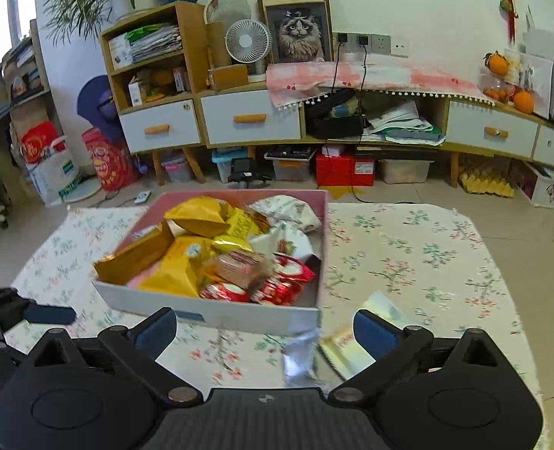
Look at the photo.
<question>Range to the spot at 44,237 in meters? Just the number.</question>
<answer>1.085</answer>
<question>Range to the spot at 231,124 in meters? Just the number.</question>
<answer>1.011</answer>
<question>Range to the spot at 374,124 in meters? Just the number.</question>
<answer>0.950</answer>
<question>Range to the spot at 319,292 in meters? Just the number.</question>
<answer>0.234</answer>
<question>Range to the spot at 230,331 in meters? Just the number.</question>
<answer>0.259</answer>
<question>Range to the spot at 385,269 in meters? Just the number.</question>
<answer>0.309</answer>
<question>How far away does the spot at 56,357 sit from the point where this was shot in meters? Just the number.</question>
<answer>0.062</answer>
